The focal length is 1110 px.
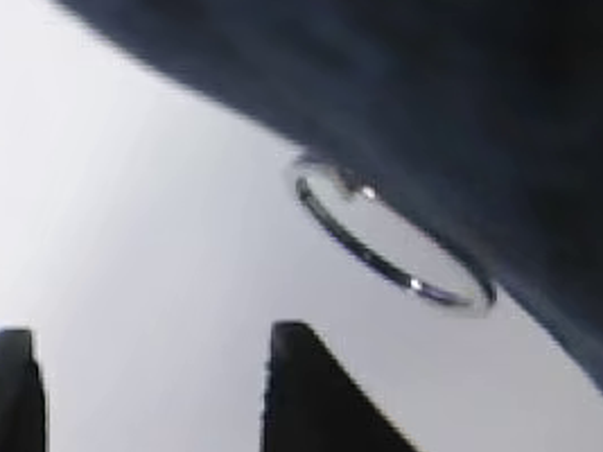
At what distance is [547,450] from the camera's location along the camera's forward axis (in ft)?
0.672

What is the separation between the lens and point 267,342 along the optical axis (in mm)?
240

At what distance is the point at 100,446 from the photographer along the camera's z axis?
0.838ft

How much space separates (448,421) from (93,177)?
11.5 centimetres

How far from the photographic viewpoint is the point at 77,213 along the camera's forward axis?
0.919 ft

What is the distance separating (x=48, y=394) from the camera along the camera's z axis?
0.266m

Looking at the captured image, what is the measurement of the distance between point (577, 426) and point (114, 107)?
143mm

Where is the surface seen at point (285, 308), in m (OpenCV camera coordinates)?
(-0.004, 0.018, 0.241)

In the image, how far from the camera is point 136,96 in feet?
0.930

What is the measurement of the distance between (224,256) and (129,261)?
0.092ft

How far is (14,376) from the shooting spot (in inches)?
4.08

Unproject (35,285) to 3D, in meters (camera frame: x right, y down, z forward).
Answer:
(-0.068, 0.016, 0.280)

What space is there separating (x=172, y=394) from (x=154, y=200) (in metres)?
0.048

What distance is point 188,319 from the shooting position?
0.253m

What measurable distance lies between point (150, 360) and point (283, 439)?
0.514 feet

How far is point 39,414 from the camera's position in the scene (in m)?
0.109

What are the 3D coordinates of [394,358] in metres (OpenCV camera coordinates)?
(0.018, 0.026, 0.224)
